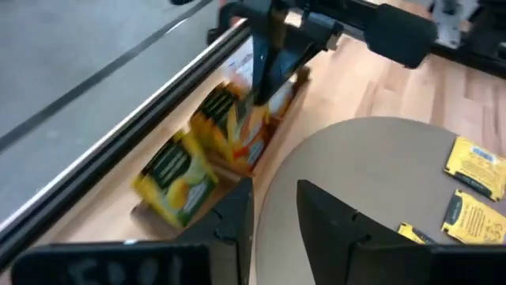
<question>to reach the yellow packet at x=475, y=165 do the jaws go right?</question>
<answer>Yes.</answer>
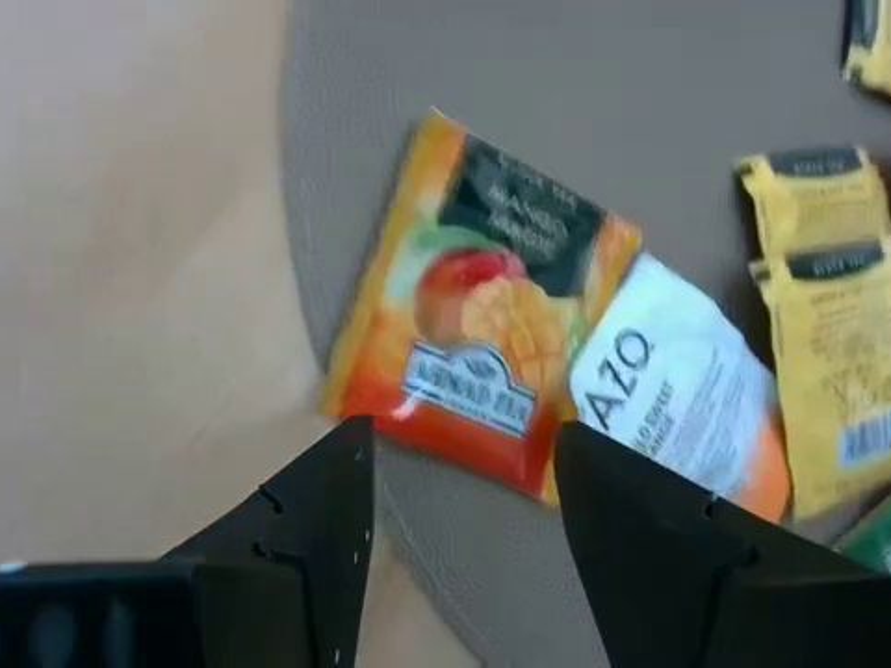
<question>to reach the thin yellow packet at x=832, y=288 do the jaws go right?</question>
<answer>Yes.</answer>
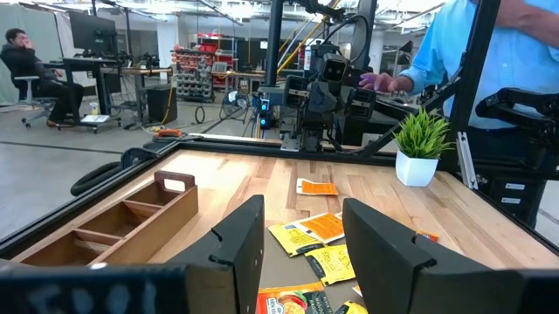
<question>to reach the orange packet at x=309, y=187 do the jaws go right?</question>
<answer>Yes.</answer>
